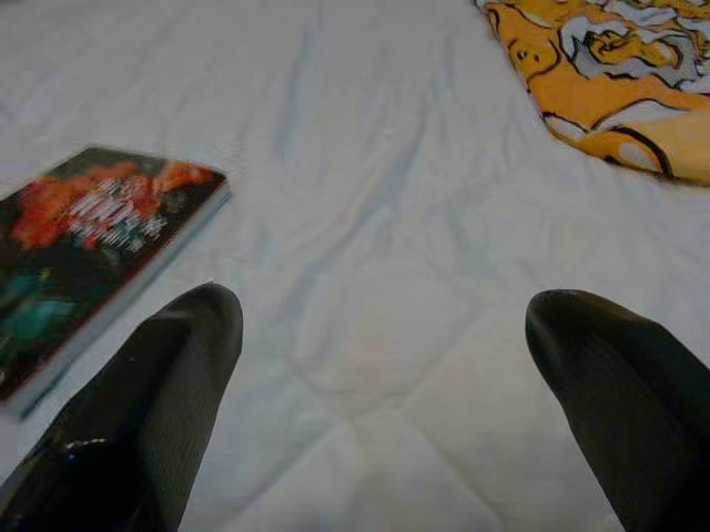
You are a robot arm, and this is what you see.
Q1. What's the distance from my viewpoint to the spot at pixel (x=88, y=296)?
A1. about 248 millimeters

Q2. I need to know: is the spot at pixel (x=570, y=316) over 40 millimeters from the camera? (yes/no)
A2. yes

Q3. How far from the camera would you say the spot at pixel (x=463, y=500) is?
A3. about 216 millimeters

Q4. For this image, determine the depth of the spot at pixel (x=159, y=295).
A4. about 260 millimeters

